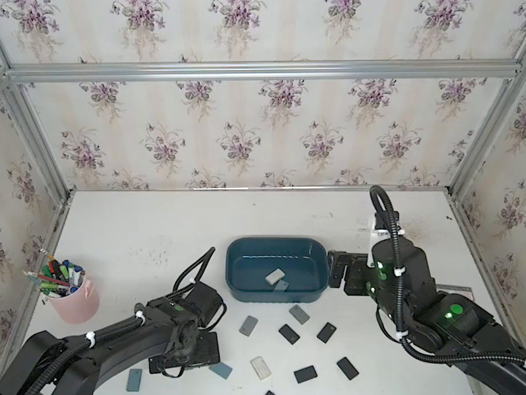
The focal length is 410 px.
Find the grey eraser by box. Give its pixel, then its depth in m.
(298, 314), 0.964 m
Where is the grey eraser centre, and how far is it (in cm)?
(248, 324), 94.8 cm
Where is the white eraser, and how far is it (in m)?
(258, 364), 0.885 m
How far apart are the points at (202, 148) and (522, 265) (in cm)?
86.8
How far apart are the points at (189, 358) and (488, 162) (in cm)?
94.8
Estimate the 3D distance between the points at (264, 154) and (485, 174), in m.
0.61
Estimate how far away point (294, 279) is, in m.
1.01
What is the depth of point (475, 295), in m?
0.99
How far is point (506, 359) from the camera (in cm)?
48.1
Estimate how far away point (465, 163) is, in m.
1.19
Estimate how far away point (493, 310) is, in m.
0.98
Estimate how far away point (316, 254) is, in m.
1.02
